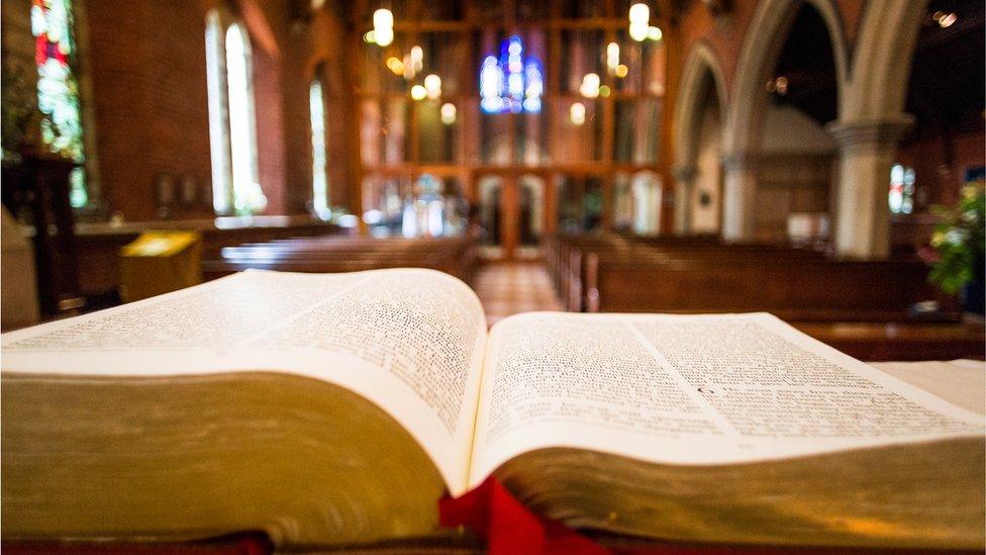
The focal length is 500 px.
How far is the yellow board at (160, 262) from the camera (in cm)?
102.6
